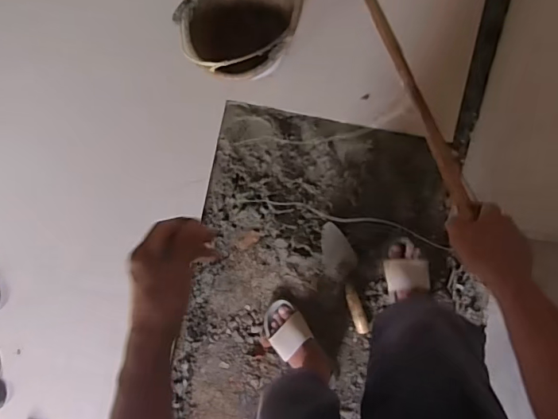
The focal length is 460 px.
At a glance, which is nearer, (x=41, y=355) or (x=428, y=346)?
(x=428, y=346)

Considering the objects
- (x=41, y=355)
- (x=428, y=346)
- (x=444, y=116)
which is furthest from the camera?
(x=41, y=355)

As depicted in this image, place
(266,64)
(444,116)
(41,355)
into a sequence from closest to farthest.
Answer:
(266,64), (444,116), (41,355)

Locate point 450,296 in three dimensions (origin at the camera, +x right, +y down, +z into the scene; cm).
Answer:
(44.4, 23.2, 122.5)

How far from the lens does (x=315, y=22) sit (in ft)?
3.978

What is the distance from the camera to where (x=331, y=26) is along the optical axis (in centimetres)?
121.4

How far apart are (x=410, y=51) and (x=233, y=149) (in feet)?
1.700

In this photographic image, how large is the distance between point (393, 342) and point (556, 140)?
0.440 meters

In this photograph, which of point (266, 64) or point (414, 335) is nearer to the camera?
point (414, 335)

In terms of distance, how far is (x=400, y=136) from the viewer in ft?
3.982

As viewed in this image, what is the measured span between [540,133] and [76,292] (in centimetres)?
133.4

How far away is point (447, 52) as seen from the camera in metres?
1.237

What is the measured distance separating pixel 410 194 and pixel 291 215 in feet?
1.026

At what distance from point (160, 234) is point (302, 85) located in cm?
89.6

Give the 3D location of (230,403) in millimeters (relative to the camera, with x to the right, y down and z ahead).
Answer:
(-137, 540, 1240)

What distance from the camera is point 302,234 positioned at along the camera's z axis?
1207 millimetres

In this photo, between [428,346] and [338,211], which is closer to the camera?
[428,346]

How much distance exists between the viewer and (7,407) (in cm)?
126.5

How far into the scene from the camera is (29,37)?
1900mm

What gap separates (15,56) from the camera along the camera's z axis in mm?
1952

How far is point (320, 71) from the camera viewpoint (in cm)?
123.8

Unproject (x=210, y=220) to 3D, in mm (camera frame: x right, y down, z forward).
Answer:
(-195, 33, 1265)

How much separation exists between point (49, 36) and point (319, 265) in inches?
63.50
